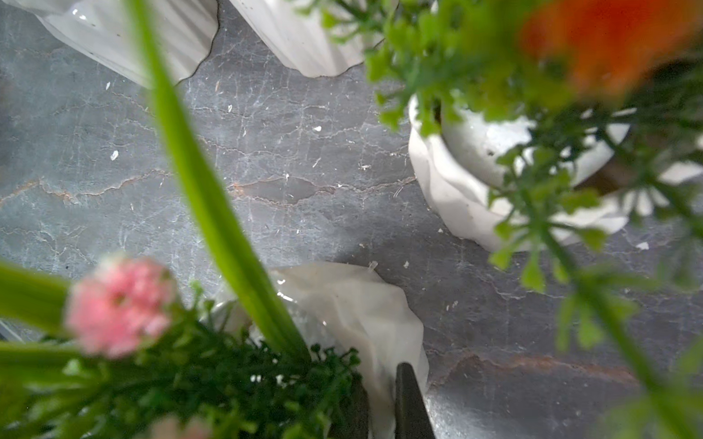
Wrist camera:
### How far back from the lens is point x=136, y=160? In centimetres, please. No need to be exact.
Roughly 24cm.

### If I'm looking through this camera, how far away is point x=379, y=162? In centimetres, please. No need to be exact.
Roughly 18cm.

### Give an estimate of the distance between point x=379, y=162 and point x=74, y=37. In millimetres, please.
Roughly 193mm.

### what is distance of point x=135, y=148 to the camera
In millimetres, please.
Roughly 246mm.

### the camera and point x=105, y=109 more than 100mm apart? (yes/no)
Yes.

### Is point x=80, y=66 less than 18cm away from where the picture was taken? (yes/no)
No.

